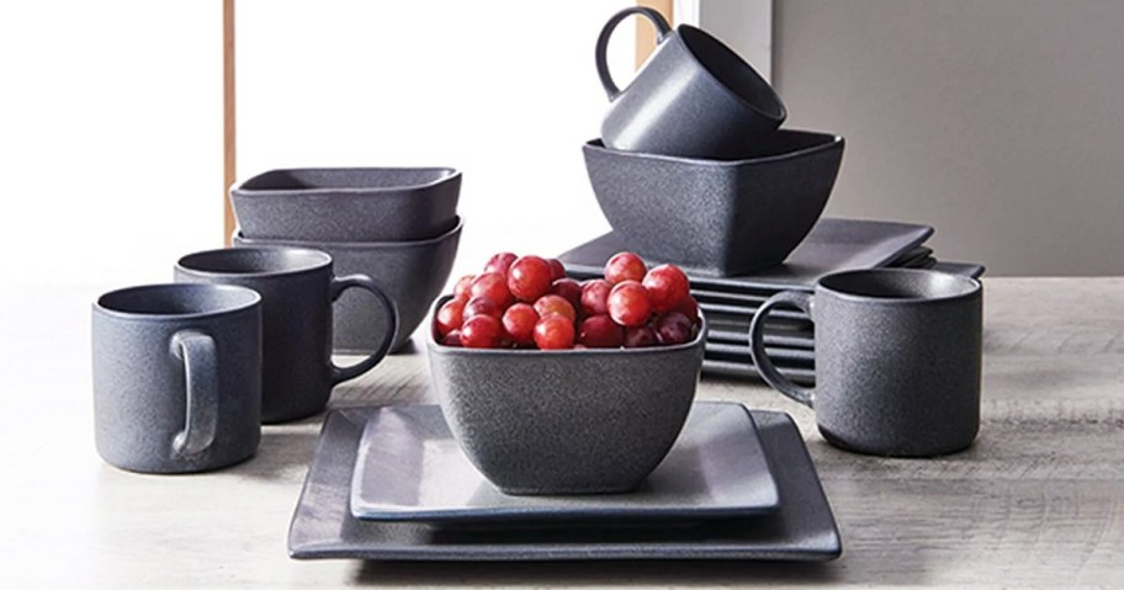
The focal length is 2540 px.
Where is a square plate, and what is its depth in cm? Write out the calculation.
Position in the image: (484, 545)
Edge pixels: (296, 515), (832, 519)
Apparent span = sqrt((832 - 296)^2 + (519 - 515)^2) = 536 px
True span ≈ 26.5 cm
Depth = focal length * true span / apparent span = 2540 * 26.5 / 536 = 125.6 cm
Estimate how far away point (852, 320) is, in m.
1.40
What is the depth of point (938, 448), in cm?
140.1
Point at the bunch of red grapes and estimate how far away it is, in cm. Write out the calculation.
Position in the image: (567, 307)
Edge pixels: (439, 309), (698, 304)
Apparent span = sqrt((698 - 439)^2 + (309 - 304)^2) = 259 px
True span ≈ 13.2 cm
Depth = focal length * true span / apparent span = 2540 * 13.2 / 259 = 129.5 cm
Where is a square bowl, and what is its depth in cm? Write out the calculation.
Position in the image: (565, 410)
Edge pixels: (441, 410), (688, 410)
Apparent span = 688 - 441 = 247 px
True span ≈ 12.3 cm
Depth = focal length * true span / apparent span = 2540 * 12.3 / 247 = 126.5 cm
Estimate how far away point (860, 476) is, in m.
1.37
